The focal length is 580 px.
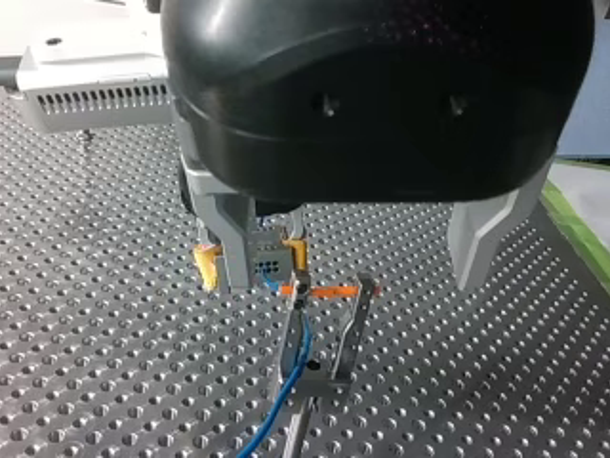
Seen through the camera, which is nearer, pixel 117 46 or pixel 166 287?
pixel 117 46

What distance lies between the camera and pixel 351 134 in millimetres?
83

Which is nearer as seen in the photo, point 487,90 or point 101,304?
point 487,90

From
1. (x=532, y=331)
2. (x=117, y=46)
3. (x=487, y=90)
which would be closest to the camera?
(x=487, y=90)

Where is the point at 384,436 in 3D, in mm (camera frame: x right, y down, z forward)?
(50, 131, 364)

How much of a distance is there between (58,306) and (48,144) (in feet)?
0.940

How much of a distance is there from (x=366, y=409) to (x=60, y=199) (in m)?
0.349

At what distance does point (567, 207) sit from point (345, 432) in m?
0.501

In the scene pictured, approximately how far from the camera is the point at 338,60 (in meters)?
0.074

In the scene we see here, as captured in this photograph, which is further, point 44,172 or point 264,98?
point 44,172

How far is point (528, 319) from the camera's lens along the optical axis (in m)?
0.501

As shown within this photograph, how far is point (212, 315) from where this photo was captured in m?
0.437

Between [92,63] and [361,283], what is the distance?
0.398 feet

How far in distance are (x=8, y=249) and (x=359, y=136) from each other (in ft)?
1.499

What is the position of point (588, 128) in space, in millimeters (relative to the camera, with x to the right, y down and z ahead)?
(474, -167, 974)

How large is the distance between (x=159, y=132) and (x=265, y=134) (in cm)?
66.8

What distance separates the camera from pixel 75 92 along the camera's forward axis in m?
0.203

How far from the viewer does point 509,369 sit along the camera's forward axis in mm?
439

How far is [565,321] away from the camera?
20.00 inches

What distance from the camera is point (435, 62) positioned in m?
0.074

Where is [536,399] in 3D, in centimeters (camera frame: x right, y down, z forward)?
(16.7, 12.3, 41.4)

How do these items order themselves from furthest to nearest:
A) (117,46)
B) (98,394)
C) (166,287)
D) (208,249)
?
(166,287)
(98,394)
(208,249)
(117,46)

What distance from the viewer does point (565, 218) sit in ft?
2.289
